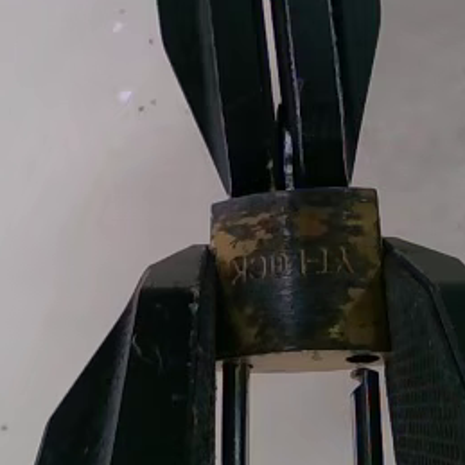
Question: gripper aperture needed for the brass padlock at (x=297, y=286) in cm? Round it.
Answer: About 2 cm

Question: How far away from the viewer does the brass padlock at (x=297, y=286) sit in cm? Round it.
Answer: About 9 cm

